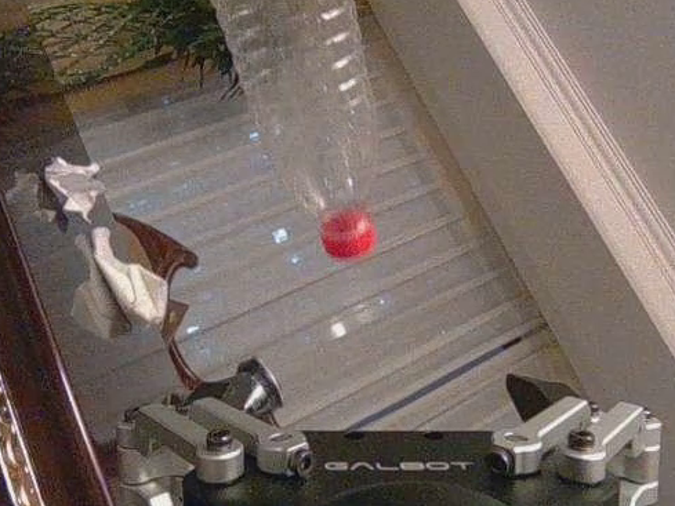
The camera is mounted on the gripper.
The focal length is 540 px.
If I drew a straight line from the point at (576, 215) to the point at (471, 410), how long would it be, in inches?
44.7 inches

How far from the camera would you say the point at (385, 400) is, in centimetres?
260.4 centimetres

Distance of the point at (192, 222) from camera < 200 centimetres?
no

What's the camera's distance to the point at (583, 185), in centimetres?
205.2 centimetres

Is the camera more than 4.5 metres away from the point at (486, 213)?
no

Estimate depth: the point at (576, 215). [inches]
82.3 inches

